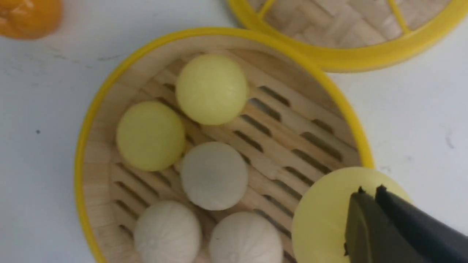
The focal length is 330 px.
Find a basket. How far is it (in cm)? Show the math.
Pixel: (294, 133)
Edge pixels: (77, 145), (368, 145)
Size in pixels = 368 - 77 = 291 px
True size ≈ 21.6 cm
Distance from the camera = focal length × true size / size in pixels = 330 × 21.6 / 291 = 24.5 cm
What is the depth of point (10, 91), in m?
0.382
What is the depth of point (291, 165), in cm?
25.4
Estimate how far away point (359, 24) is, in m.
0.254
